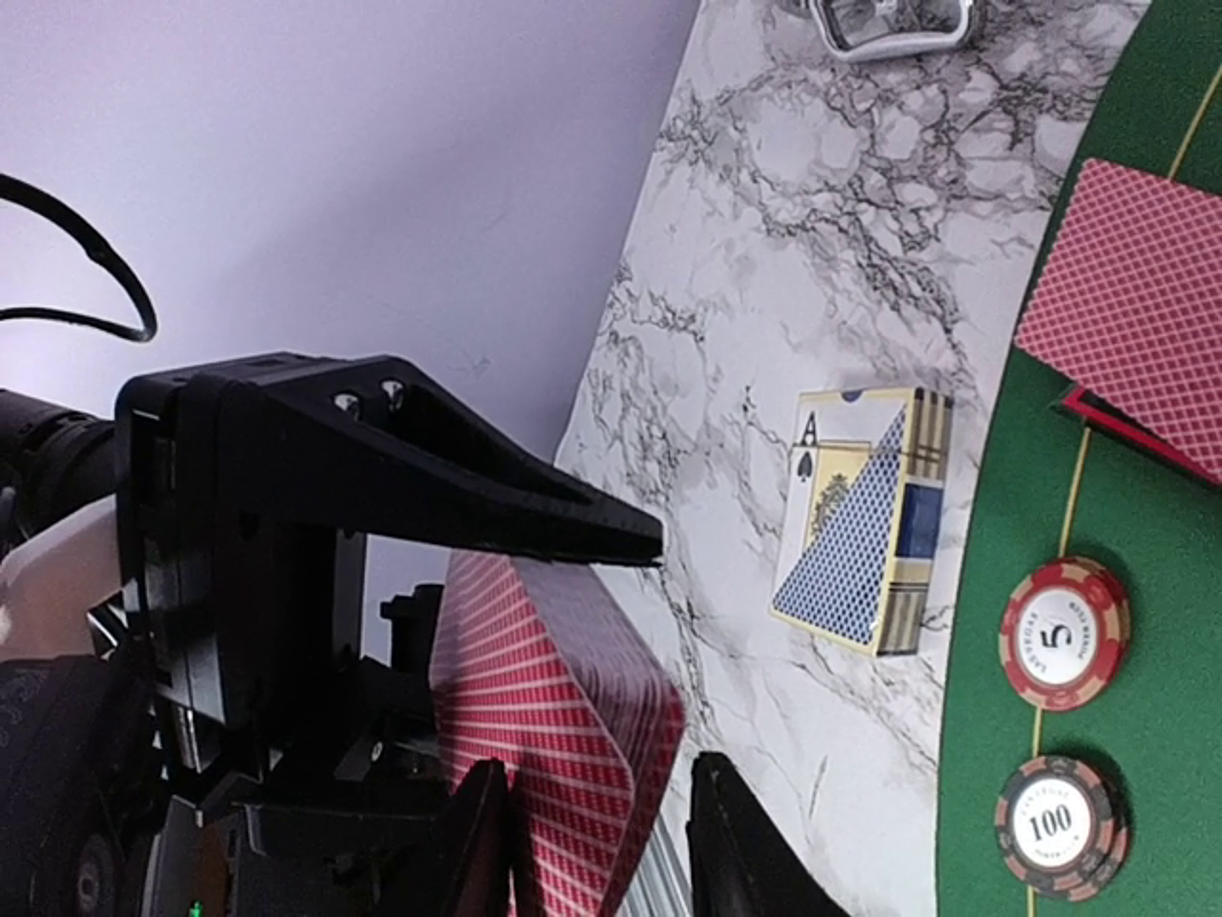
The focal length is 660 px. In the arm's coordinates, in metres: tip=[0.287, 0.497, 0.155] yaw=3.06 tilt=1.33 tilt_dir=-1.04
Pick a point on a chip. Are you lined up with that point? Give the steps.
Chip: at (1066, 625)
Spot straight below the gripper: (602, 786)
Offset right in the image ≈ 0.013 m
Offset up in the image ≈ 0.024 m
Image right, in the arm's axes = (cos(yaw), sin(yaw)) = (cos(3.06), sin(3.06)) = (-0.997, 0.082)
Image up, in the arm's axes = (-sin(yaw), cos(yaw)) = (-0.082, -0.997)
Move = offset right · image right + offset up · image up = 0.013 · (-0.997, 0.082) + 0.024 · (-0.082, -0.997) = (-0.015, -0.023) m
Goal = tip + move = (0.287, 0.497) + (-0.015, -0.023) = (0.272, 0.474) m
Length of the move = √((-0.015)² + (-0.023)²) = 0.027 m
Lined up (within 0.02 m)? 0.027 ≥ 0.02, so no
